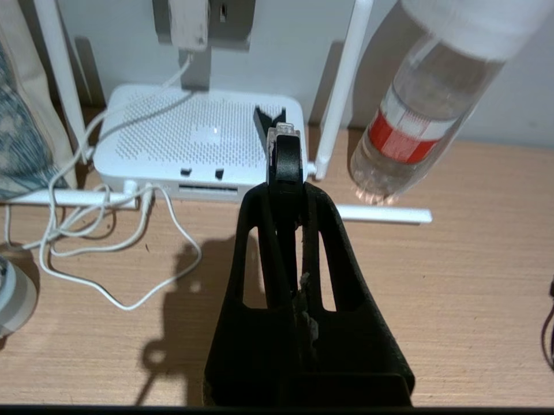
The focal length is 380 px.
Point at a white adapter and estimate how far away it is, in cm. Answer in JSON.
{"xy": [194, 42], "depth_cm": 29.7}
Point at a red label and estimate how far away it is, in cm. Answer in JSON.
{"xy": [404, 148], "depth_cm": 32.8}
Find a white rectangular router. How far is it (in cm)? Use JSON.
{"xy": [181, 143], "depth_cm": 36.0}
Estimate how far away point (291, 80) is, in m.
0.39
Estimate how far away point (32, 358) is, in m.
0.28
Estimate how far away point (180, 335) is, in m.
0.30
